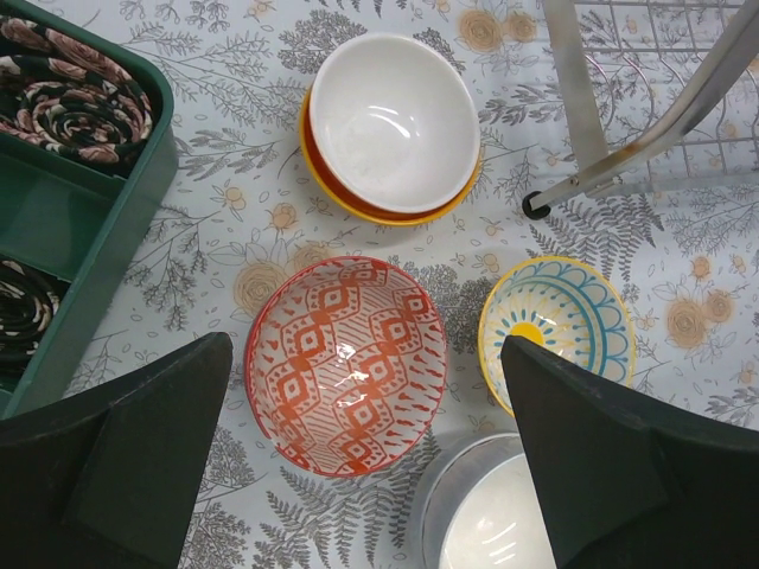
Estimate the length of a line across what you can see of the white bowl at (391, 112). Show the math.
Physical size ≈ 11.6 cm
Opposite edges: (332, 52), (457, 192)
Apparent size = √((457 - 332)² + (192 - 52)²) = 188 px
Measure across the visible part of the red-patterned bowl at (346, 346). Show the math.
Physical size ≈ 11.5 cm
Opposite edges: (345, 257), (345, 475)
Apparent size = 475 - 257 = 218 px
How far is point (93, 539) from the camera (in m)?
0.08
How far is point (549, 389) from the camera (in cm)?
11.2
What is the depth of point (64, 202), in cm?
30.3
